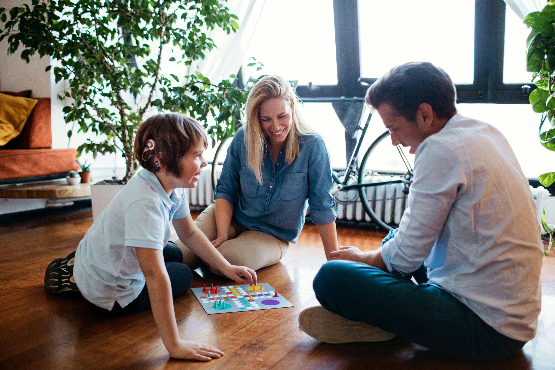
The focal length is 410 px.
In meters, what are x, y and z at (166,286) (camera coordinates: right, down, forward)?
(-0.29, 0.26, 1.07)

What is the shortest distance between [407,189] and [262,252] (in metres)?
1.18

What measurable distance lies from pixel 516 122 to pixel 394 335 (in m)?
2.10

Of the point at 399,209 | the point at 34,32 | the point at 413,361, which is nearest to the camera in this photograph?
the point at 413,361

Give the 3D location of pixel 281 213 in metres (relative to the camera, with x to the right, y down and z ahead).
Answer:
(0.02, 0.13, 1.85)

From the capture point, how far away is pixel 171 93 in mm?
2590

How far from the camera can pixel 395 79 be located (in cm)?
102

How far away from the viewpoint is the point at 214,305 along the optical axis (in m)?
1.46

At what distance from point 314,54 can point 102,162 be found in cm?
206

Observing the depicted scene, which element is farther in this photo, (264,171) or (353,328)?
(264,171)

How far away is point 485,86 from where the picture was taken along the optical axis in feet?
8.68

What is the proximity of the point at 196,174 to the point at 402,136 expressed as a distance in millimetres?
608

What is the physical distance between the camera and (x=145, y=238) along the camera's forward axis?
3.57 ft

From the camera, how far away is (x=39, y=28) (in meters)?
2.23

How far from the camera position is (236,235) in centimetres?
198

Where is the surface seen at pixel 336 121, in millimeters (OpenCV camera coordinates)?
(469, -507, 3295)

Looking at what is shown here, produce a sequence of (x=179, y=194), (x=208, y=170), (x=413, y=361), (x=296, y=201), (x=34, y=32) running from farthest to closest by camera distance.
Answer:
(x=208, y=170) → (x=34, y=32) → (x=296, y=201) → (x=179, y=194) → (x=413, y=361)

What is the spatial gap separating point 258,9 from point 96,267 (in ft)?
7.56

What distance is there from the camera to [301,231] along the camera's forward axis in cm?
280

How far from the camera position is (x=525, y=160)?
274 cm

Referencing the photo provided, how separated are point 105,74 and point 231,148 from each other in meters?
1.08

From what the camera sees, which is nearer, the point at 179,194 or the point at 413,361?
the point at 413,361

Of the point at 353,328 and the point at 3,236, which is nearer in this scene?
the point at 353,328
